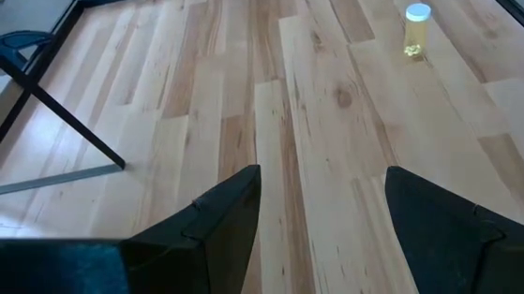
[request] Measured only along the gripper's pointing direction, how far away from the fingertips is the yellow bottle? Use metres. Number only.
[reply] 0.278
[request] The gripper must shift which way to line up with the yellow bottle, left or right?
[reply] right
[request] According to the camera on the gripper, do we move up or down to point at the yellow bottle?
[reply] up
